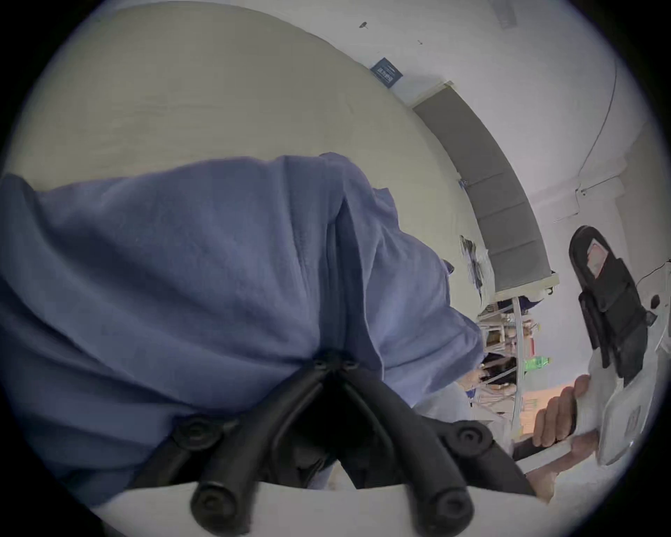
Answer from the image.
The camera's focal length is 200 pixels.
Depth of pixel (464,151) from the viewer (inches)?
About 27.7 inches
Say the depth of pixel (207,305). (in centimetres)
About 8.2 centimetres
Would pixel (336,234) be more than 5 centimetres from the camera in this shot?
Yes
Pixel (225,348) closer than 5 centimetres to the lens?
No
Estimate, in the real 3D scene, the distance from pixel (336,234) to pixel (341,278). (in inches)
About 1.1 inches
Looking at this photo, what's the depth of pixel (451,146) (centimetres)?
About 74.1 centimetres
